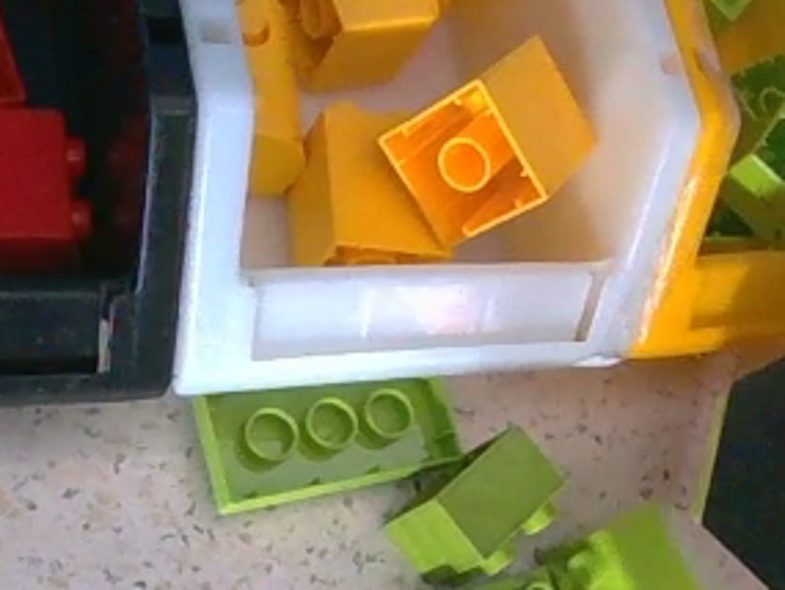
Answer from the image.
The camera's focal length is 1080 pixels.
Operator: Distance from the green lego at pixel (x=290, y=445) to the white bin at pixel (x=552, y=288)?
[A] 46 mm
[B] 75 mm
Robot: [B] 75 mm
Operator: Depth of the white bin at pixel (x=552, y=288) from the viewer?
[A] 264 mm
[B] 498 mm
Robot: [A] 264 mm
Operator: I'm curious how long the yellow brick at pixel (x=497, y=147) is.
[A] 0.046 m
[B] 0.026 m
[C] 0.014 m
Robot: [A] 0.046 m
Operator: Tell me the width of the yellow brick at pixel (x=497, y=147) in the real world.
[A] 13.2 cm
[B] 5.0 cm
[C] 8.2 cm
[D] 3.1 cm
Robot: [D] 3.1 cm
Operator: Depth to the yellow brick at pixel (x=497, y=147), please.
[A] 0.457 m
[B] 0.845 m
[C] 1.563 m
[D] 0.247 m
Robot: [D] 0.247 m
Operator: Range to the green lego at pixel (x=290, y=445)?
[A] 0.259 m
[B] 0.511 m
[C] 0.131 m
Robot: [A] 0.259 m
